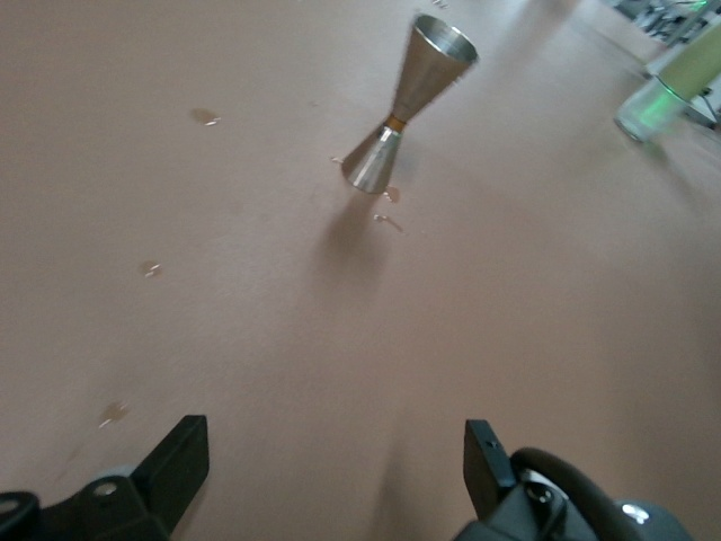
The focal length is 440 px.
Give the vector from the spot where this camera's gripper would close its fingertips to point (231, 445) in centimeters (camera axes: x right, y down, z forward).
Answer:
(-4.8, 1.2, 2.6)

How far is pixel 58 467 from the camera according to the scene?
16.0cm

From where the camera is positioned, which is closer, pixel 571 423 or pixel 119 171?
pixel 119 171

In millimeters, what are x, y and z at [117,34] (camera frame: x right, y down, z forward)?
(-179, -175, 315)

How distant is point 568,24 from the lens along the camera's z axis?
1068mm

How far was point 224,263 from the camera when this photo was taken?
242mm

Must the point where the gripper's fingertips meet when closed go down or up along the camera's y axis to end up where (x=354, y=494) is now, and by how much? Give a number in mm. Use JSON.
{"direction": "down", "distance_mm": 39}

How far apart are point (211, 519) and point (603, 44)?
1.34 metres

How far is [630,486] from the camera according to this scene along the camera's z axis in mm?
279

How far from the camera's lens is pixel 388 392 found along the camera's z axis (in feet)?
0.79

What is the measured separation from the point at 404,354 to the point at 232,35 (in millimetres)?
316

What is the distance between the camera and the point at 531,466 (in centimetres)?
11.4

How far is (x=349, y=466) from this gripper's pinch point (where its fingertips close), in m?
0.05

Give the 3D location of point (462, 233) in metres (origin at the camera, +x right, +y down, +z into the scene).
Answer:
(0.081, -0.034, 0.358)

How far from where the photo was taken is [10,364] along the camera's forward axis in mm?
171

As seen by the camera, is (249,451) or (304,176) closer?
(249,451)

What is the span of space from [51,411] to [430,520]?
0.564 ft

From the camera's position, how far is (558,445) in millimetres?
271

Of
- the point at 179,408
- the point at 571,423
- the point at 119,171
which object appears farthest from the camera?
the point at 571,423

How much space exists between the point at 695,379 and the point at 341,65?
1.447 feet

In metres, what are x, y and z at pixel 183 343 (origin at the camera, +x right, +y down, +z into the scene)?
(-0.086, 0.032, 0.206)

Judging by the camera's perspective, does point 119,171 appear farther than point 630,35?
No

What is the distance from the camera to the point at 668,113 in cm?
70.2

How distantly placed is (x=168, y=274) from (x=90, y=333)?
46 millimetres

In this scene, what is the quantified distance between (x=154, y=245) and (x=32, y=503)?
14.9cm

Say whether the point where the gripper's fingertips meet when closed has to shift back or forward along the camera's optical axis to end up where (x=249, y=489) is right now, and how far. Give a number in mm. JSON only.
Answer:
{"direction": "forward", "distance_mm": 19}

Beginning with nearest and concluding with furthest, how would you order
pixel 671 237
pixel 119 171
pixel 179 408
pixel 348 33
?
pixel 179 408 → pixel 119 171 → pixel 348 33 → pixel 671 237
